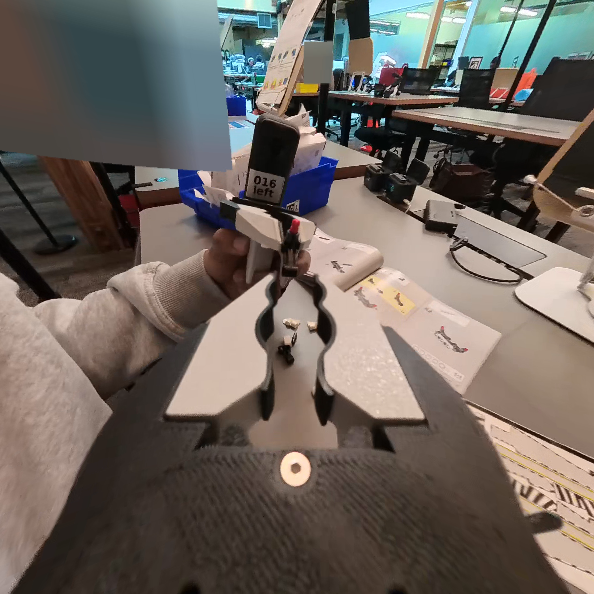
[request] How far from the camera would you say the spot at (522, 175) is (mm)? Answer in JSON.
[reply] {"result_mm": 1578}
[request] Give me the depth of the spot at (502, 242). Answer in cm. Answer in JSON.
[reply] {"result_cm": 50.9}
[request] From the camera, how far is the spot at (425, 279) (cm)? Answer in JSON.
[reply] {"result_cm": 41.5}
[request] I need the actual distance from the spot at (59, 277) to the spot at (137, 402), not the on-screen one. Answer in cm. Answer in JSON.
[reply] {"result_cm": 198.9}
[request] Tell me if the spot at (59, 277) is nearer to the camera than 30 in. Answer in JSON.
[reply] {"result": false}
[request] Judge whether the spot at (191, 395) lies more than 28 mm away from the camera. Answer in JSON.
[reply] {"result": true}
